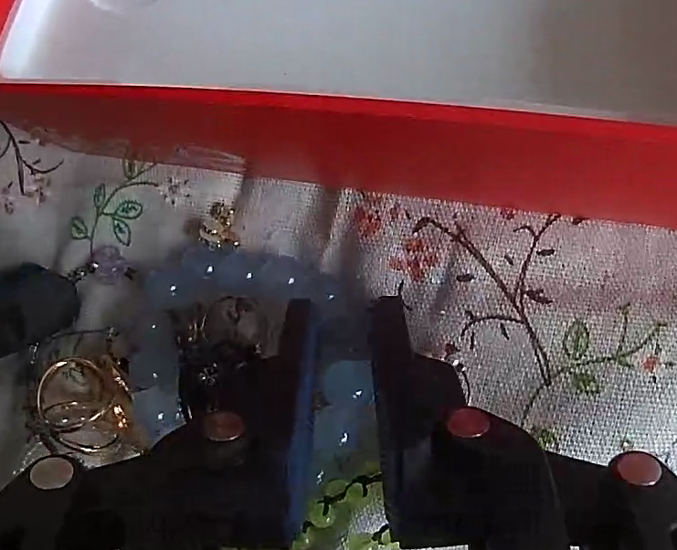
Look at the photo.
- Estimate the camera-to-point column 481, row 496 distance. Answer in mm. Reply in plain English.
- Roughly 68mm.
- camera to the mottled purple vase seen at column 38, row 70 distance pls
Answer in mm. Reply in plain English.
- The camera can't see the mottled purple vase from here.
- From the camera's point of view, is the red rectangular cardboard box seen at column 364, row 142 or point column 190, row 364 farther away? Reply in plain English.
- Point column 190, row 364 sits farther back.
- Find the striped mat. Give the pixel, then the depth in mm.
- I can't tell, because I don't see any striped mat.
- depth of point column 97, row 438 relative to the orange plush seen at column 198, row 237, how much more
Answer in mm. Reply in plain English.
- No orange plush in view, so I can't say.
